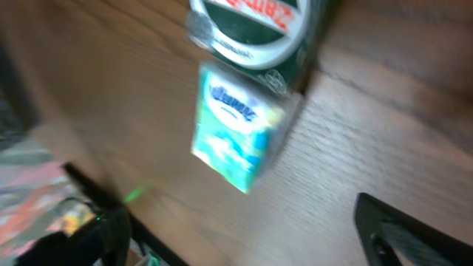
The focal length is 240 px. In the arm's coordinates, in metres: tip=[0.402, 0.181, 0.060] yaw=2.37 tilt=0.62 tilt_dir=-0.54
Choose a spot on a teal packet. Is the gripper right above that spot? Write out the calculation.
Teal packet: pixel (244, 117)
Going straight down, the gripper lands at: (303, 137)
Gap right in the image ≈ -0.022 m
Gap up in the image ≈ 0.022 m
Image right, in the arm's axes = (cos(yaw), sin(yaw)) = (cos(2.37), sin(2.37)) = (-0.717, 0.697)
Image up, in the arm's axes = (-sin(yaw), cos(yaw)) = (-0.697, -0.717)
Move = gap right * image right + gap up * image up = -0.022 * (-0.717, 0.697) + 0.022 * (-0.697, -0.717) = (0.000, -0.031) m
Target = tip + move = (0.402, 0.181) + (0.000, -0.031) = (0.402, 0.150) m
Distance to move = sqrt(0.000^2 + (-0.031)^2) = 0.031 m
Lined up (within 0.02 m)? 0.031 >= 0.02, so no
